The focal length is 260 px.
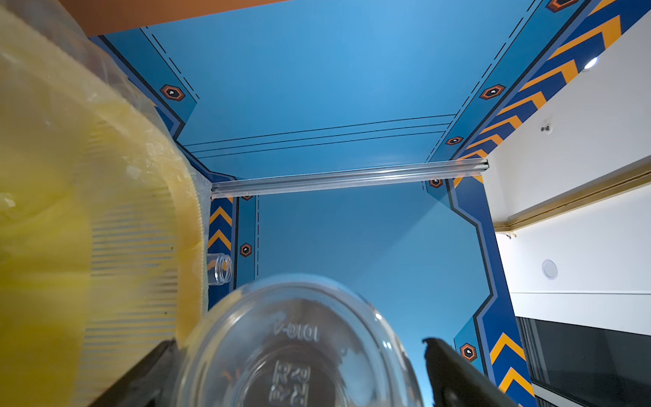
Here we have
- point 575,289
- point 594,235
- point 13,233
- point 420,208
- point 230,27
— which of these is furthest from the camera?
point 575,289

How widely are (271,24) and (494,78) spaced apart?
45.9 centimetres

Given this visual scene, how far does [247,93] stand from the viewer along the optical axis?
530mm

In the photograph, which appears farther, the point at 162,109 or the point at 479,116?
the point at 479,116

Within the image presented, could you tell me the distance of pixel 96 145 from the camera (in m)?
0.16

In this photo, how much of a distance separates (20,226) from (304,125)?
533mm

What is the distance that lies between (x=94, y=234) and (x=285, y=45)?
15.10 inches

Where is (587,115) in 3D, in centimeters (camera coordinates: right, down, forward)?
(157.9, -49.7, 171.1)

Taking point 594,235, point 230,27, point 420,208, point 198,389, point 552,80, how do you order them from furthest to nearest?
point 594,235 > point 420,208 > point 552,80 > point 230,27 > point 198,389

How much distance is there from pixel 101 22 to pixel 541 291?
2.83 metres

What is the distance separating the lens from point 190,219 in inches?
8.88

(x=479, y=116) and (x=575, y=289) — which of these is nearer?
(x=479, y=116)

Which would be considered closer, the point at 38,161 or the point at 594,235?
the point at 38,161

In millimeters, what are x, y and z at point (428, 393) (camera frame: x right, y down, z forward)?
(210, 370, 548)

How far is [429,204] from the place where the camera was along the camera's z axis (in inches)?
35.46

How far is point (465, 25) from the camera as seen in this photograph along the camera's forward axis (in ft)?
1.46

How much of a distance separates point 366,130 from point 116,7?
0.54m

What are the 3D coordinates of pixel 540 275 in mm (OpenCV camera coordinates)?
(1655, 524, 2141)

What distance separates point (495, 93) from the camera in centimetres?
60.4

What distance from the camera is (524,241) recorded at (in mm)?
2272

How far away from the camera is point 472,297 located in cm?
81.8

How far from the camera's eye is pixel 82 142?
15.5cm

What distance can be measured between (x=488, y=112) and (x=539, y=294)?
2.15 m
